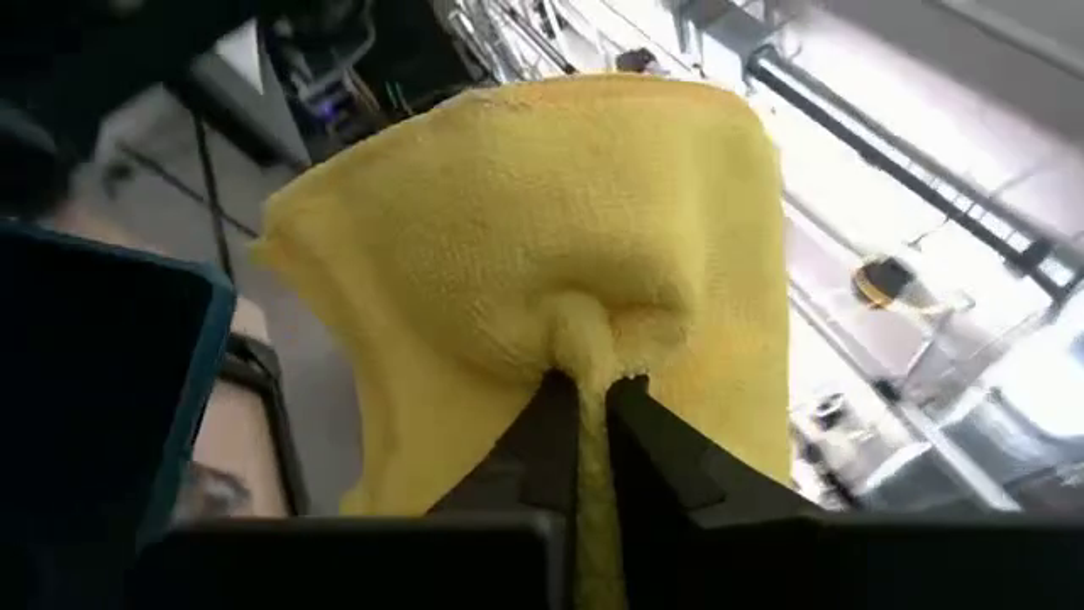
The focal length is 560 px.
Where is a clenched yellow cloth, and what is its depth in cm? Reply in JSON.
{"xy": [559, 255], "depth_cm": 9.7}
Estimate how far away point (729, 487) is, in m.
0.063
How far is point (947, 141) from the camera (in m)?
2.858
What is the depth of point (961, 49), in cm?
262.6
